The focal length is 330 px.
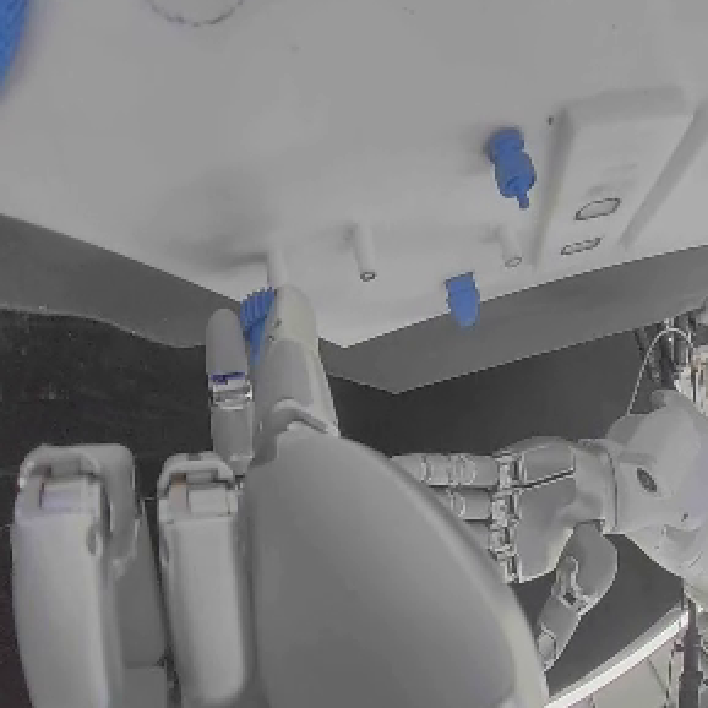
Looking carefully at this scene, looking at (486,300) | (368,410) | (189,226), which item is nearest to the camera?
(189,226)

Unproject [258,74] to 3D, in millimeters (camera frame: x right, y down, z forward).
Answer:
(-24, -58, 73)

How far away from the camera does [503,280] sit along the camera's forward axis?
0.771ft

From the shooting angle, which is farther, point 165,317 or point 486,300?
point 486,300

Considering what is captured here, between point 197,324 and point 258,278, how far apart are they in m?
0.058

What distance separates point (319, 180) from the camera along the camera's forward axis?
11.4 centimetres

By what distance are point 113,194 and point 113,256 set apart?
3.5cm

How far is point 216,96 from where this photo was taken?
74 mm

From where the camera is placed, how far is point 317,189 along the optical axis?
11.9 cm

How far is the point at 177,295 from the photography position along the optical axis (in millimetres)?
158

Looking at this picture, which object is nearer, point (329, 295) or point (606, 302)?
point (329, 295)

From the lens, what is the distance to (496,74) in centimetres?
8.2

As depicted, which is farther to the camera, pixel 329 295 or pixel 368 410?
pixel 368 410

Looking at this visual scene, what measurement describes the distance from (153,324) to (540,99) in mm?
204

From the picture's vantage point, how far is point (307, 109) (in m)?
0.086

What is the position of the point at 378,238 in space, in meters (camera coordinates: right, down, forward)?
(0.012, -0.045, 0.159)

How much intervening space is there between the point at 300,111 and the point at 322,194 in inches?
1.42

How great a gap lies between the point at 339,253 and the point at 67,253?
0.123 metres

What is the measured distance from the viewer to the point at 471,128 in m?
0.102

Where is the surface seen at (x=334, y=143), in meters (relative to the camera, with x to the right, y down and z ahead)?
(-0.006, -0.055, 0.101)

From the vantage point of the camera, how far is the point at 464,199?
0.140 metres

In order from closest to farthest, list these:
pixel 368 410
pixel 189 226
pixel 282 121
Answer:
pixel 282 121
pixel 189 226
pixel 368 410
